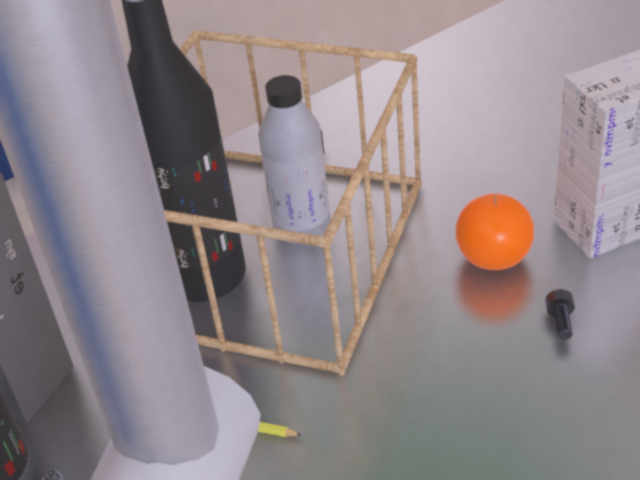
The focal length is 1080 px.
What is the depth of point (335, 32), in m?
2.827
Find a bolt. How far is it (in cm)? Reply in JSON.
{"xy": [561, 311], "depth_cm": 87.5}
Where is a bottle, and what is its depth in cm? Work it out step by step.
Position in the image: (293, 160)
Edges: (262, 160), (322, 152)
Apparent size = sqrt((322 - 262)**2 + (160 - 152)**2) = 61 px
Actual size ~ 5.2 cm
Depth = focal length * actual size / apparent size = 1080 * 5.2 / 61 = 92.1 cm
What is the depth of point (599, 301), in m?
0.902
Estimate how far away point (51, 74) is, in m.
0.426
